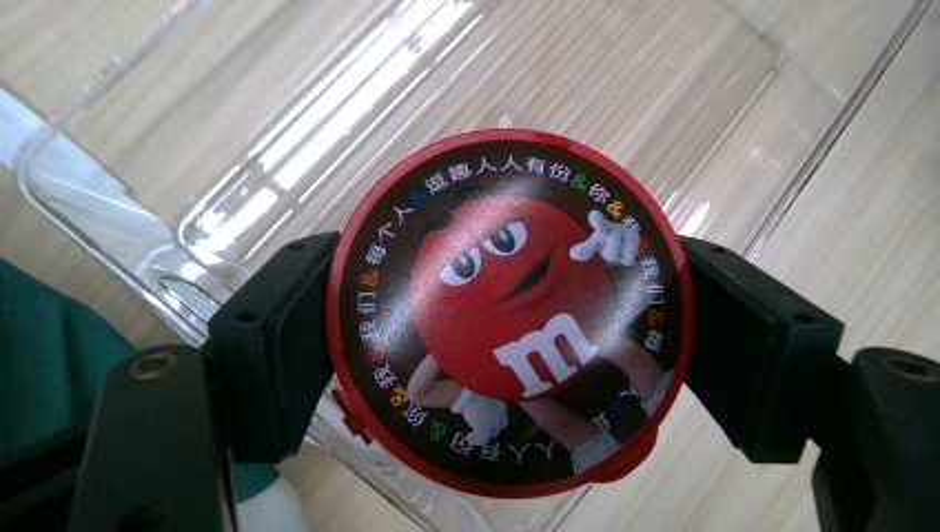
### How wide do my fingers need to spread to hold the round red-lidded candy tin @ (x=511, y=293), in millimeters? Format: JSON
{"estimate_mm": 57}

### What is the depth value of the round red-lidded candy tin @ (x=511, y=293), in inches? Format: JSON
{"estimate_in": 2.8}

